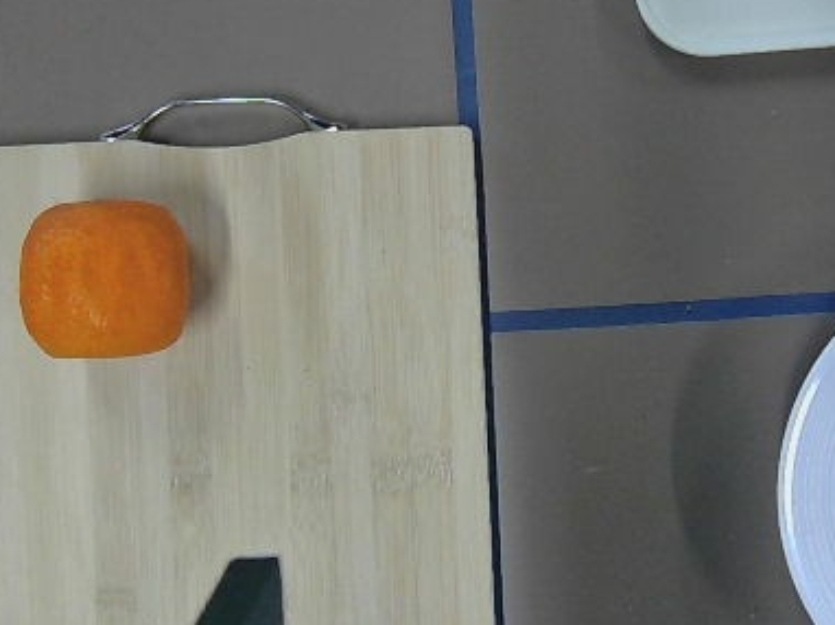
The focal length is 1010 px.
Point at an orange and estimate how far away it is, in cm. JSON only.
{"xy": [103, 274], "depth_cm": 41.2}
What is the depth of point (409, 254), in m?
0.479
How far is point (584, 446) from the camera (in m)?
0.489
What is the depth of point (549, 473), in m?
0.489
